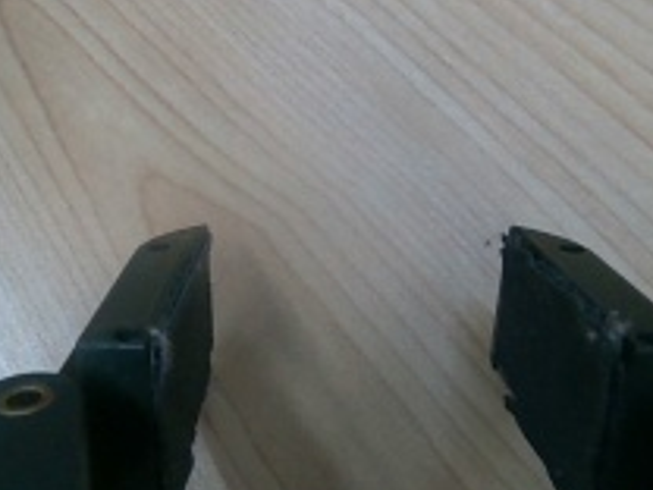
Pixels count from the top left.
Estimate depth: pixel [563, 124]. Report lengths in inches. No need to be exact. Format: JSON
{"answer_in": 5}
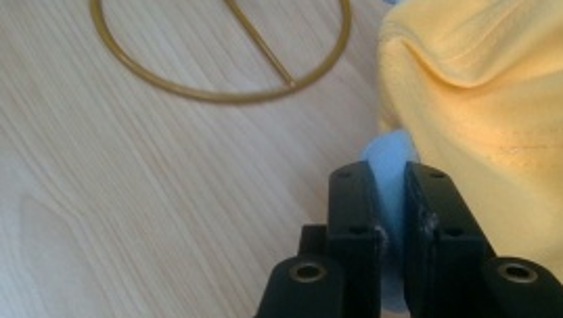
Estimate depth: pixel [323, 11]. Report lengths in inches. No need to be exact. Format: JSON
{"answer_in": 12}
